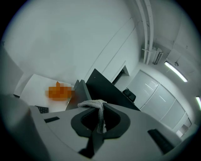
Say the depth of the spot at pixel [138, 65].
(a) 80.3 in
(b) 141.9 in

(a) 80.3 in

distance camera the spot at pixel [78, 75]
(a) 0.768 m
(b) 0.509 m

(a) 0.768 m

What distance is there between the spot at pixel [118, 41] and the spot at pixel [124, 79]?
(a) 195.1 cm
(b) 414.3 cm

(a) 195.1 cm

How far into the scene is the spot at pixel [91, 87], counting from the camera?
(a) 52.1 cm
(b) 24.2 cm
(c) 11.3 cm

(a) 52.1 cm

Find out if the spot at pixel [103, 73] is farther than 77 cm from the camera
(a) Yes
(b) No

(a) Yes

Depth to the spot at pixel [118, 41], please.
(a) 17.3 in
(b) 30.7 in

(b) 30.7 in

